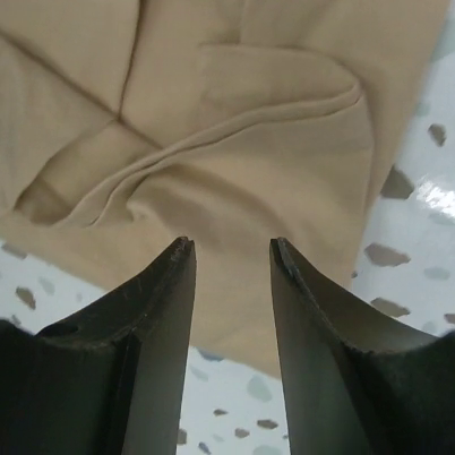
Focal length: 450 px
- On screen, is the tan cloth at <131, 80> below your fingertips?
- No.
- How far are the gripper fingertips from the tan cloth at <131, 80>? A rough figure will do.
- That's about 11 centimetres.
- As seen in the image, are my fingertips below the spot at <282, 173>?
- Yes.
